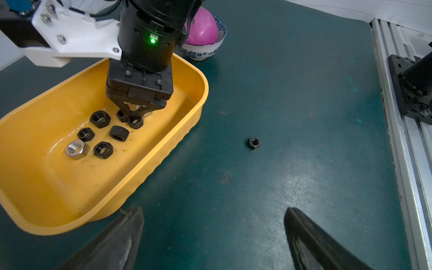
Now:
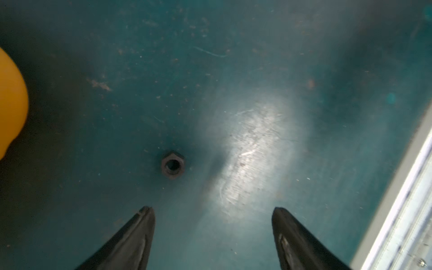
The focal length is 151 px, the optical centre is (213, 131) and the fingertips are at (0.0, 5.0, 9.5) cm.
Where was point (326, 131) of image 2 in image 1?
[329, 135]
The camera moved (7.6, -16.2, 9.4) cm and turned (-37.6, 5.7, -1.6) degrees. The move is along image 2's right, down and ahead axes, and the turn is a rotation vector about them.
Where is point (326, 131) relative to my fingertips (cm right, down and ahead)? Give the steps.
In image 1: (329, 135)
Lens distortion: small
With the camera's turn undone = (329, 135) rotated by (37.6, -5.7, 1.6) degrees = (329, 29)
Disparity in y = 29 - 131 = -102 px
Pixels from centre = 29 - 131 = -102 px
Depth = (focal length * move down - pixels from centre * move ahead) / disparity = (151 * (-16.2) - (-102) * 9.4) / (-102) = (-2446.2 - (-958.8)) / (-102) = -1487.4 / (-102) = 14.6 cm
Right of the camera = (x - centre x) * depth / focal length = (326 - 213) * 14.6 / 151 = 10.9 cm
Down from the camera = (y - centre y) * depth / focal length = (131 - 131) * 14.6 / 151 = 0.0 cm
From the fingertips = (right, down, depth) - fingertips = (10.9, 0.0, 14.6) - (0.0, 5.0, 9.5) = (10.9, -5.0, 5.1) cm
Between the fingers? no
